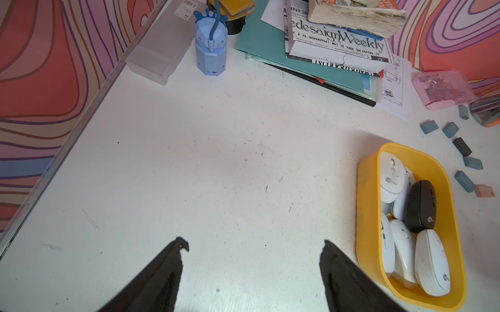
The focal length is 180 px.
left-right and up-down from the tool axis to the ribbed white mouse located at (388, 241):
right 24.6 centimeters, then down 18.3 centimeters
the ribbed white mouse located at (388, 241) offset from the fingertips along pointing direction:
14.9 centimeters
